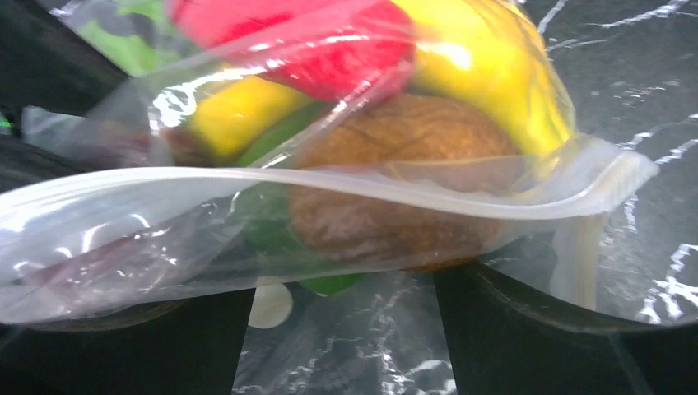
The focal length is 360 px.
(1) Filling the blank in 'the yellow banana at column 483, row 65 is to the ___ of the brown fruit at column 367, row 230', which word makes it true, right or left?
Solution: Right.
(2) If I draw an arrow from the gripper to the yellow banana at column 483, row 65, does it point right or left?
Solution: Right.
